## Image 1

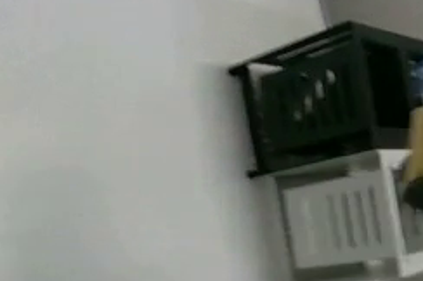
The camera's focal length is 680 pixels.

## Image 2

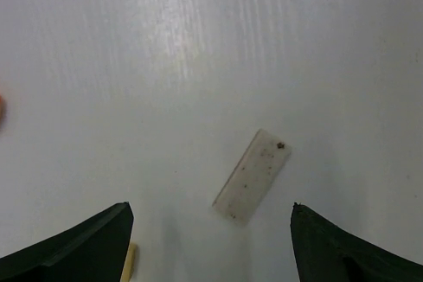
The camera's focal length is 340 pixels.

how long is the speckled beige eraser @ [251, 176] 2.2 in
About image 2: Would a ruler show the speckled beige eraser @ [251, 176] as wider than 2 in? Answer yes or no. No
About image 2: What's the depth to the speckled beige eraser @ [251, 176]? 7.8 in
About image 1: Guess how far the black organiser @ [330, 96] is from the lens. 22.9 in
